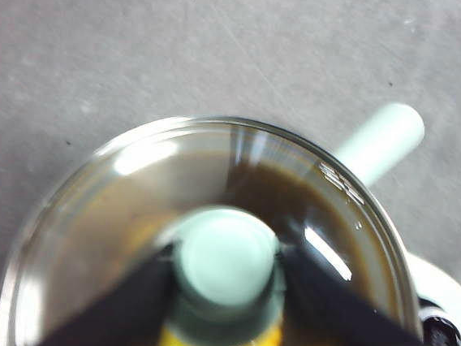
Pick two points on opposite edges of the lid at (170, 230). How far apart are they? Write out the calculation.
Actual size ≈ 15.2 cm
Edge pixels: (20, 237), (389, 220)
Apparent size = √((389 − 20)² + (237 − 220)²) = 369 px
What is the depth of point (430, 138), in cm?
36.4
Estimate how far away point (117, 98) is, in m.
0.358
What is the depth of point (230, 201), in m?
0.180
